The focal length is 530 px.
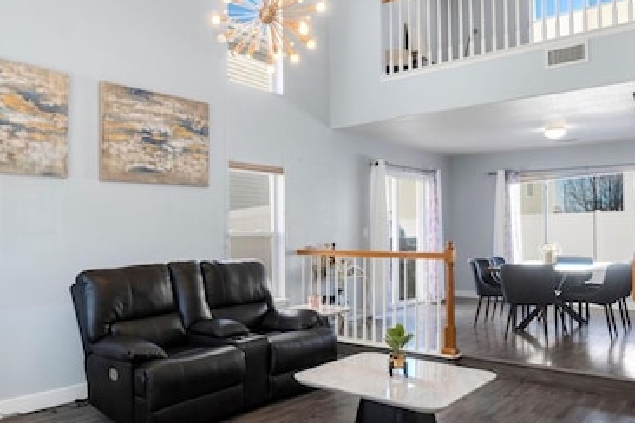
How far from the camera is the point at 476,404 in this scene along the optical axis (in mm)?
3960

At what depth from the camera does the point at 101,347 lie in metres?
3.22

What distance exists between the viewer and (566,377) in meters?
4.52

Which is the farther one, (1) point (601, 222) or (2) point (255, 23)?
(1) point (601, 222)

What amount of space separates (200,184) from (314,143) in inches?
77.9

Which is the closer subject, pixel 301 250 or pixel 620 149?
pixel 301 250

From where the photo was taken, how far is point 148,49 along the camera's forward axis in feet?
14.3

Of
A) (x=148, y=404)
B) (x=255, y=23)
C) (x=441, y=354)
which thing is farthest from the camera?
(x=441, y=354)

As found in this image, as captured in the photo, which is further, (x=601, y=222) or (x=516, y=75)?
(x=601, y=222)

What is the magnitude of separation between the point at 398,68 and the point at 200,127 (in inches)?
105

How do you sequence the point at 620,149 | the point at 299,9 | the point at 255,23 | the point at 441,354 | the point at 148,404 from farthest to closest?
1. the point at 620,149
2. the point at 441,354
3. the point at 299,9
4. the point at 255,23
5. the point at 148,404

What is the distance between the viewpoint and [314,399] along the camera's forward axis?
3.92m

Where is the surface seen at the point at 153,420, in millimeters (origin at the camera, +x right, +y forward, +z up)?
(-963, 2923, -1226)

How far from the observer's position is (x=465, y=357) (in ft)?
16.4

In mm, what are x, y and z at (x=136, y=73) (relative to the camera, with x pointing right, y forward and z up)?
(-1516, 4240, 1147)

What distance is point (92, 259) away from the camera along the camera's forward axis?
12.6 feet

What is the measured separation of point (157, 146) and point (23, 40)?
1301 mm

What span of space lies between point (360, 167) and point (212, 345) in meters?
4.05

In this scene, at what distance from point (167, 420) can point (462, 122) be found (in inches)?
194

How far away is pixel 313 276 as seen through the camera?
6165 mm

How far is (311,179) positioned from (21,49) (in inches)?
140

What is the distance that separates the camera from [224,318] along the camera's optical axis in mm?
4200

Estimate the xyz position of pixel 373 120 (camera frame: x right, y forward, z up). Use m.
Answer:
(0.59, 6.31, 1.04)
